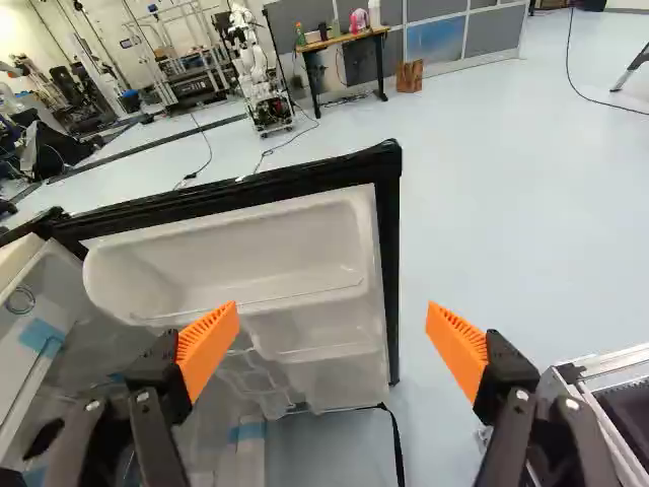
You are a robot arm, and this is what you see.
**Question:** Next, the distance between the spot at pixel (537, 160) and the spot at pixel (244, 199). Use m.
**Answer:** 2.08

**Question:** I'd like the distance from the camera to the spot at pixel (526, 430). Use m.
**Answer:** 0.09

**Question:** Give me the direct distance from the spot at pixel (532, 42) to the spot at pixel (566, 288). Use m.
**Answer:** 4.99

